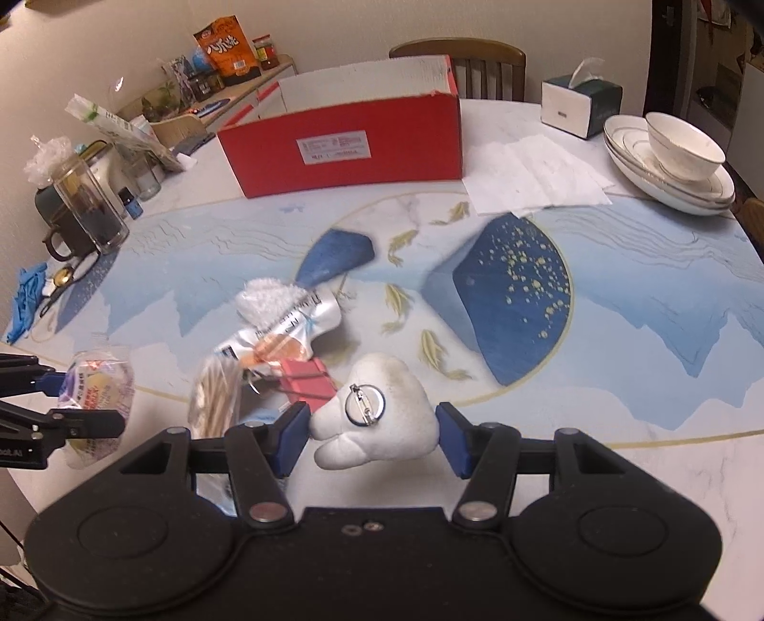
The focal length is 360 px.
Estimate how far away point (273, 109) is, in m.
0.47
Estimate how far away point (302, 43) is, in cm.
95.1
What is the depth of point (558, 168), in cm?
36.2
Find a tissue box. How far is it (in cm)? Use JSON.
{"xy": [579, 111], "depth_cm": 37.8}
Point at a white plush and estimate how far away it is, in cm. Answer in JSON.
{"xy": [407, 432], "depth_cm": 13.0}
